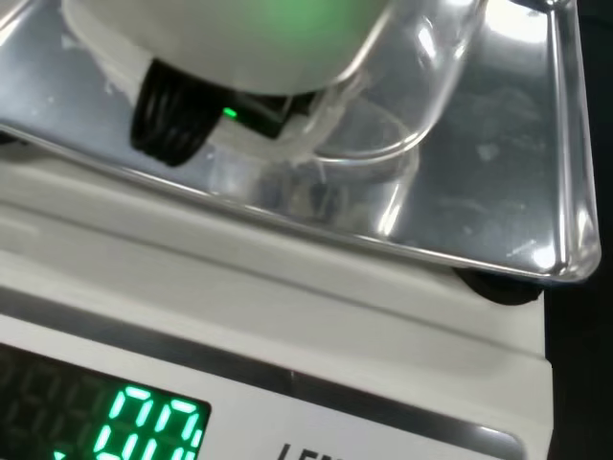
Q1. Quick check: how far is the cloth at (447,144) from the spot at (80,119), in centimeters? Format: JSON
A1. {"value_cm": null}

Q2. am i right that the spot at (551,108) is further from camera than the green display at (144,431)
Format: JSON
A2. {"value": true}

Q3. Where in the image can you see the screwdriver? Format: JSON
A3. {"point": null}

